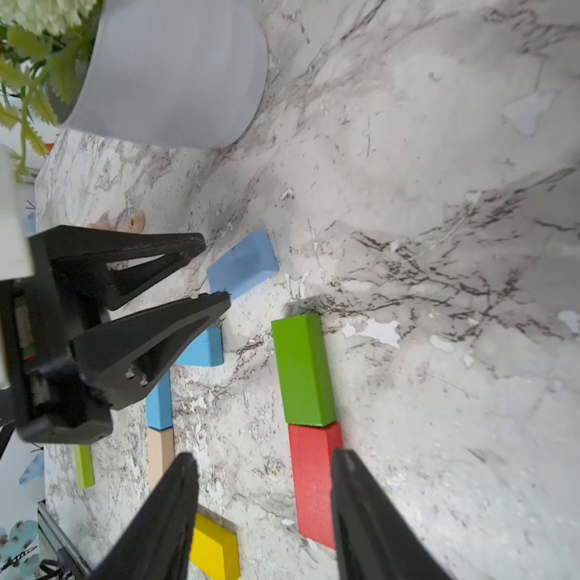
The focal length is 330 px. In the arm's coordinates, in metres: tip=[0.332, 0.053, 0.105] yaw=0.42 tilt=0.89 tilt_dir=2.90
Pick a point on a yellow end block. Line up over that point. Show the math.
Yellow end block: at (214, 548)
Spot straight below the gripper: (396, 399)
Offset right in the image ≈ -0.138 m
Offset up in the image ≈ -0.134 m
Image right, in the arm's axes = (cos(yaw), sin(yaw)) = (cos(0.42), sin(0.42)) = (0.913, 0.408)
Image up, in the arm's axes = (-sin(yaw), cos(yaw)) = (-0.408, 0.913)
Move = offset right × image right + offset up × image up = -0.138 × (0.913, 0.408) + (-0.134) × (-0.408, 0.913) = (-0.071, -0.179) m
Target = tip + move = (0.332, 0.053) + (-0.071, -0.179) = (0.261, -0.126) m
Distance to move = √((-0.071)² + (-0.179)²) = 0.193 m
Lined up already (within 0.02 m)? 0.193 ≥ 0.02, so no
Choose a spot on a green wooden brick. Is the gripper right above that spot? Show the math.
Green wooden brick: at (298, 343)
Spot straight below the gripper: (396, 399)
Offset right in the image ≈ -0.053 m
Offset up in the image ≈ 0.024 m
Image right, in the arm's axes = (cos(yaw), sin(yaw)) = (cos(0.42), sin(0.42)) = (0.913, 0.408)
Image up, in the arm's axes = (-sin(yaw), cos(yaw)) = (-0.408, 0.913)
Move = offset right × image right + offset up × image up = -0.053 × (0.913, 0.408) + 0.024 × (-0.408, 0.913) = (-0.058, 0.000) m
Target = tip + move = (0.332, 0.053) + (-0.058, 0.000) = (0.274, 0.053) m
Distance to move = √((-0.058)² + 0.000²) = 0.058 m
Lined up (within 0.02 m)? 0.058 ≥ 0.02, so no
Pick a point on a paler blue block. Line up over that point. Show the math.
Paler blue block: at (159, 419)
Spot straight below the gripper: (396, 399)
Offset right in the image ≈ -0.226 m
Offset up in the image ≈ -0.063 m
Image right, in the arm's axes = (cos(yaw), sin(yaw)) = (cos(0.42), sin(0.42)) = (0.913, 0.408)
Image up, in the arm's axes = (-sin(yaw), cos(yaw)) = (-0.408, 0.913)
Move = offset right × image right + offset up × image up = -0.226 × (0.913, 0.408) + (-0.063) × (-0.408, 0.913) = (-0.181, -0.150) m
Target = tip + move = (0.332, 0.053) + (-0.181, -0.150) = (0.151, -0.097) m
Distance to move = √((-0.181)² + (-0.150)²) = 0.235 m
Lined up already (within 0.02 m)? 0.235 ≥ 0.02, so no
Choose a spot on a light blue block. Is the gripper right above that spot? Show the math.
Light blue block: at (204, 351)
Spot straight below the gripper: (396, 399)
Offset right in the image ≈ -0.149 m
Offset up in the image ≈ 0.008 m
Image right, in the arm's axes = (cos(yaw), sin(yaw)) = (cos(0.42), sin(0.42)) = (0.913, 0.408)
Image up, in the arm's axes = (-sin(yaw), cos(yaw)) = (-0.408, 0.913)
Move = offset right × image right + offset up × image up = -0.149 × (0.913, 0.408) + 0.008 × (-0.408, 0.913) = (-0.139, -0.053) m
Target = tip + move = (0.332, 0.053) + (-0.139, -0.053) = (0.193, 0.000) m
Distance to move = √((-0.139)² + (-0.053)²) = 0.149 m
Lined up (within 0.02 m)? 0.149 ≥ 0.02, so no
